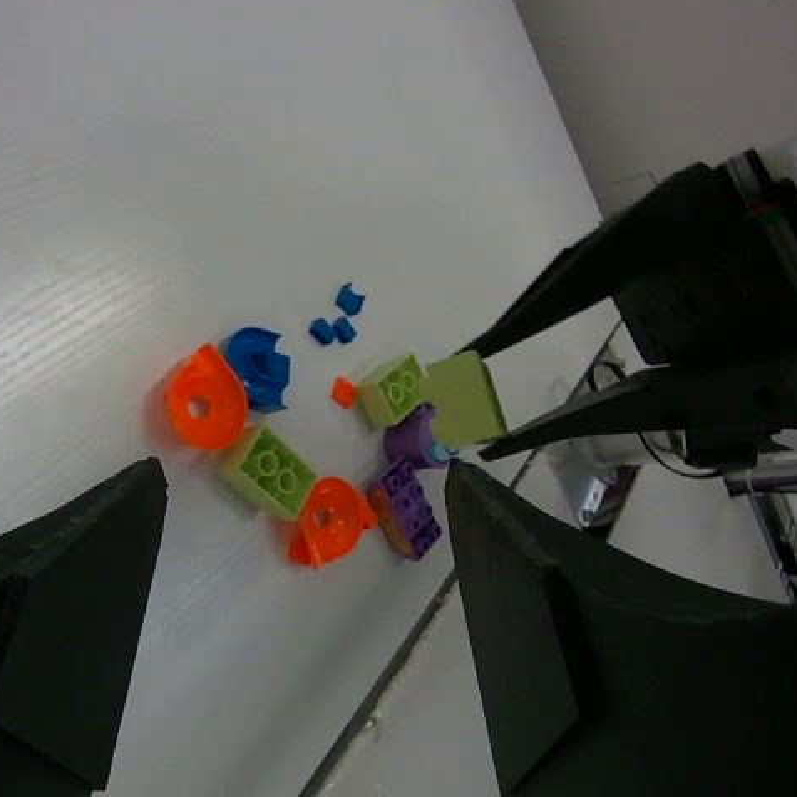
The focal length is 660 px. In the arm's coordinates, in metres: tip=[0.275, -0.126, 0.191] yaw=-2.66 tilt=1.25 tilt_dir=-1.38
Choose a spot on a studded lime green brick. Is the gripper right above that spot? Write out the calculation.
Studded lime green brick: at (389, 394)
Where the gripper would land: (41, 529)
Gap right in the image ~ 0.206 m
Gap up in the image ~ 0.094 m
Image right, in the arm's axes = (cos(yaw), sin(yaw)) = (cos(-2.66), sin(-2.66)) = (-0.886, -0.463)
Image up, in the arm's axes = (-sin(yaw), cos(yaw)) = (0.463, -0.886)
Move = gap right * image right + gap up * image up = 0.206 * (-0.886, -0.463) + 0.094 * (0.463, -0.886) = (-0.139, -0.179) m
Goal = tip + move = (0.275, -0.126) + (-0.139, -0.179) = (0.136, -0.305) m
Distance to move = sqrt((-0.139)**2 + (-0.179)**2) = 0.227 m
Lined up (within 0.02 m)? 0.227 >= 0.02, so no
